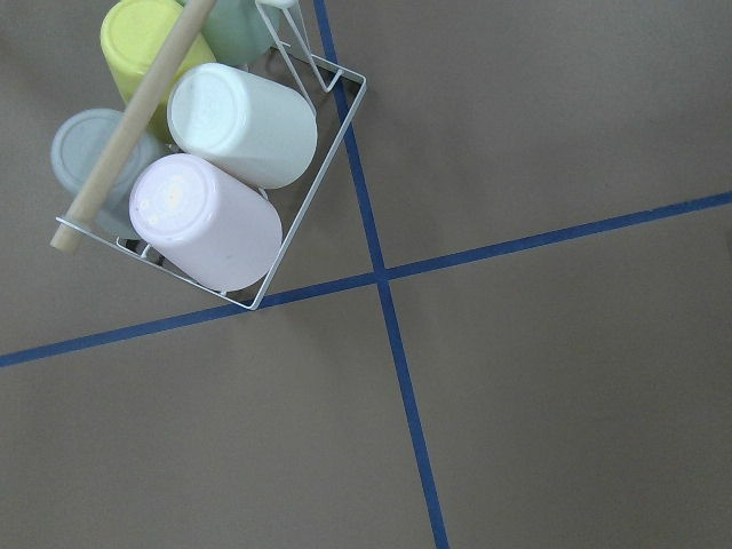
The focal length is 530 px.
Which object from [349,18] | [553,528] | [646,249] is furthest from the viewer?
[349,18]

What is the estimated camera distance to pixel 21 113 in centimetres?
48.8

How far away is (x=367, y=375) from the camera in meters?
0.44

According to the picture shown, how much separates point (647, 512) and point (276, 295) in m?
0.34

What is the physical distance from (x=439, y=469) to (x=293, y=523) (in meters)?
0.12

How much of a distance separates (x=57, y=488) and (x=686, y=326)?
530 mm

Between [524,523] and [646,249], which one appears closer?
[524,523]

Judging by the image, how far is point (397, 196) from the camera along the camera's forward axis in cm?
45.9

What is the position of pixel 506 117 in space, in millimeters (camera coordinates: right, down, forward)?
(122, -140, 465)

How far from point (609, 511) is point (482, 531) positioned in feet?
0.33

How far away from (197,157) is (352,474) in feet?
0.89

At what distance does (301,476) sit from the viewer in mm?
427

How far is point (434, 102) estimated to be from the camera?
47.1cm

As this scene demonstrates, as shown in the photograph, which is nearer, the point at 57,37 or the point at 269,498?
the point at 269,498

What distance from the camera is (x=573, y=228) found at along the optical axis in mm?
448

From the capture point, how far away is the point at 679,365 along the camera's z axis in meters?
0.43

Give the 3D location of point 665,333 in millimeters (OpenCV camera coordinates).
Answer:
(242, 45, 431)

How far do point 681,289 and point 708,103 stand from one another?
16.7 cm

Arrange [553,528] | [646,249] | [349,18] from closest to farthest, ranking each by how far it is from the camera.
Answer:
[553,528]
[646,249]
[349,18]

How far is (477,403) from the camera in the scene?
0.43 metres

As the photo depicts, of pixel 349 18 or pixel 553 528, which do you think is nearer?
pixel 553 528

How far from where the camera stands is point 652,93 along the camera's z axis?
0.46 metres

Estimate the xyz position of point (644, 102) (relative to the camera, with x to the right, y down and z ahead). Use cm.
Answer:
(24.1, -15.2, 46.1)
